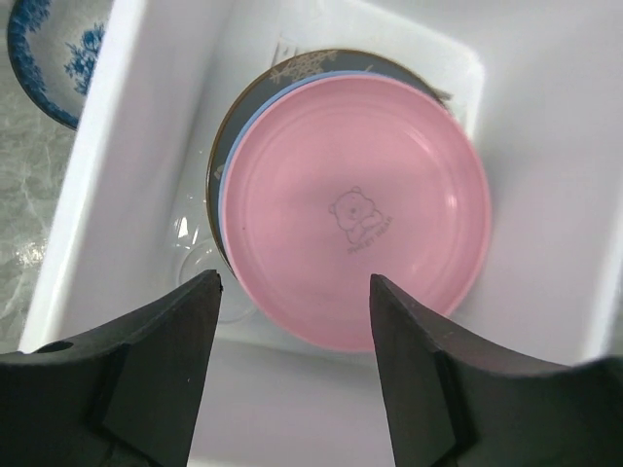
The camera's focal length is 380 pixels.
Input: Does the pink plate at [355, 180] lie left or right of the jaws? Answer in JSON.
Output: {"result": "right"}
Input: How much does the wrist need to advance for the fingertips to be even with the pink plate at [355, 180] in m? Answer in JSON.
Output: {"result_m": 0.138}
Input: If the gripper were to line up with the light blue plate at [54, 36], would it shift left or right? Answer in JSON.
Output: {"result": "left"}
